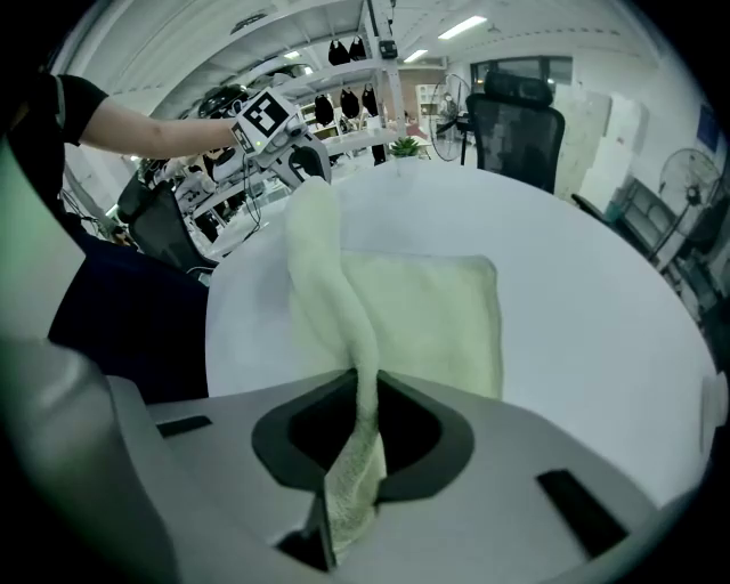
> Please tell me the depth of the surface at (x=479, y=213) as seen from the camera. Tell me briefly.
The depth of the surface at (x=479, y=213) is 23.7 cm.
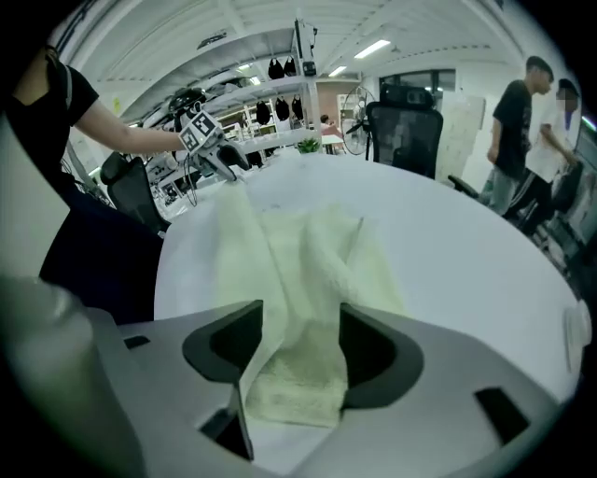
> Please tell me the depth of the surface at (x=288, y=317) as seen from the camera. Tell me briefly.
The depth of the surface at (x=288, y=317) is 14.5 cm.
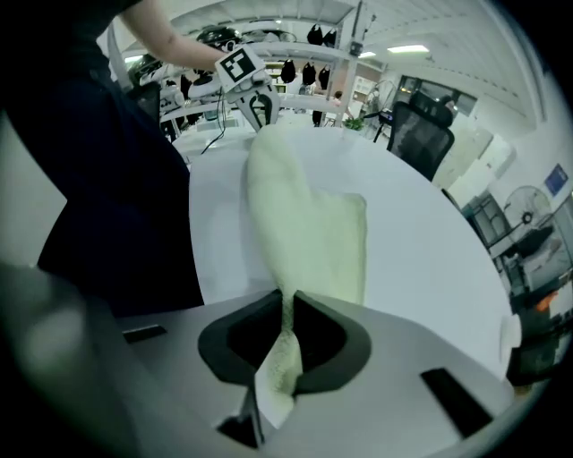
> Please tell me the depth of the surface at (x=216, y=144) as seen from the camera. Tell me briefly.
The depth of the surface at (x=216, y=144) is 114.6 cm.
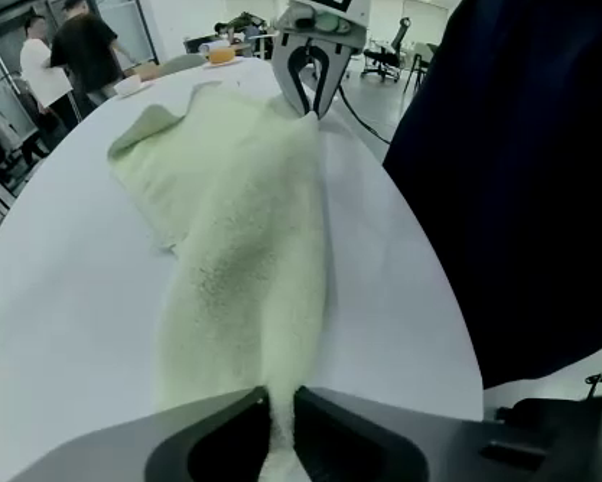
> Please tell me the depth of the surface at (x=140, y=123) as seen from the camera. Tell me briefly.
The depth of the surface at (x=140, y=123) is 26.0 cm.
